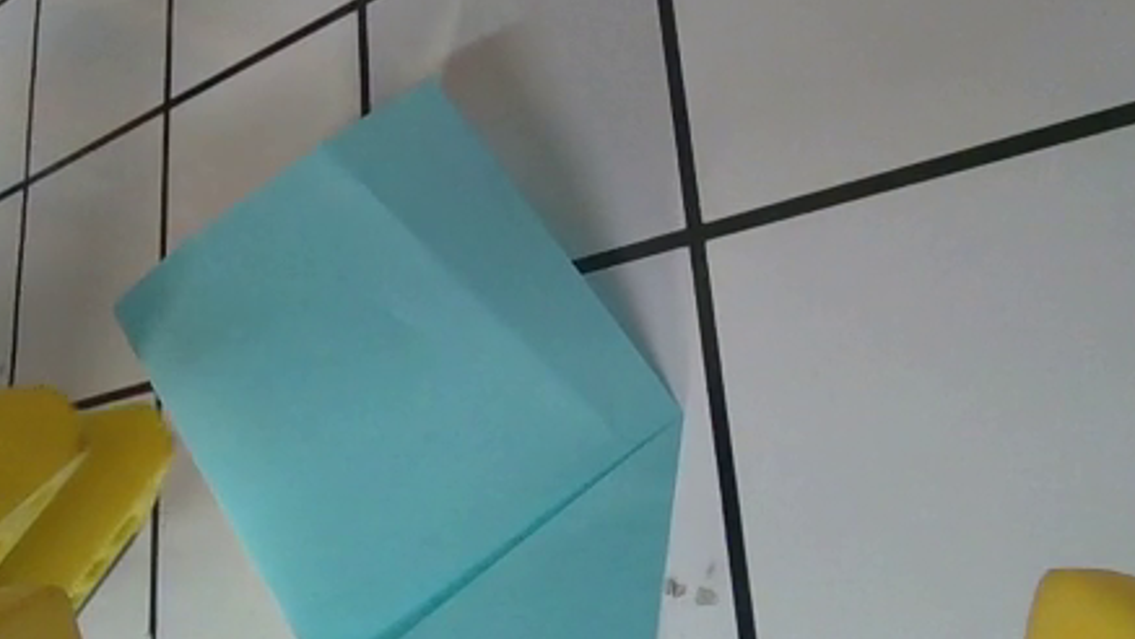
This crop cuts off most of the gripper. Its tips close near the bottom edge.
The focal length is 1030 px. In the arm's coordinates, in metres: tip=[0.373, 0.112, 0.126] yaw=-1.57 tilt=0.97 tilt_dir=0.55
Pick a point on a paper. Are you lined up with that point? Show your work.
Paper: pixel (429, 432)
Going straight down, the gripper lands at: (940, 604)
Error right in the image ≈ -0.103 m
Error up in the image ≈ 0.038 m
Image right, in the arm's axes = (cos(yaw), sin(yaw)) = (cos(-1.57), sin(-1.57)) = (0.001, -1.000)
Image up, in the arm's axes = (-sin(yaw), cos(yaw)) = (1.000, 0.001)
Move = error right · image right + error up · image up = -0.103 · (0.001, -1.000) + 0.038 · (1.000, 0.001) = (0.038, 0.103) m
New position = tip + move = (0.373, 0.112) + (0.038, 0.103) = (0.411, 0.215) m
Length of the move = √(0.038² + 0.103²) = 0.110 m
Lined up (within 0.02 m)? 0.110 ≥ 0.02, so no
